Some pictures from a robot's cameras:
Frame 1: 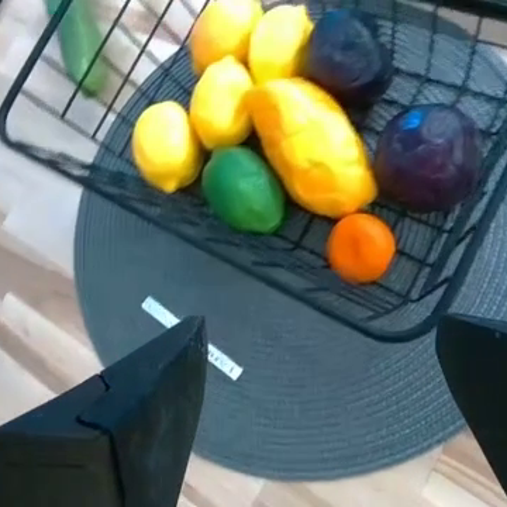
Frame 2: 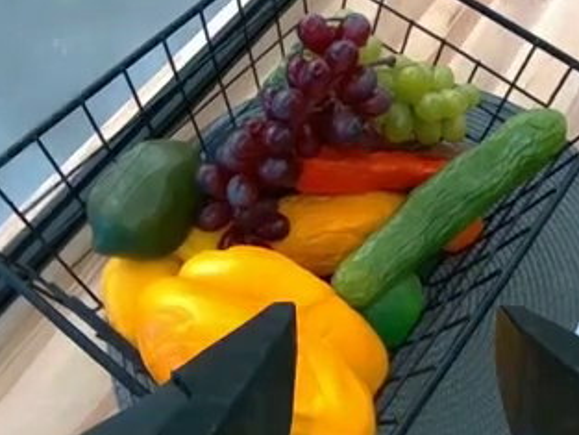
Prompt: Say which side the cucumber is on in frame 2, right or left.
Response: right

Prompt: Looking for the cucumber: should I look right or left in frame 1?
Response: left

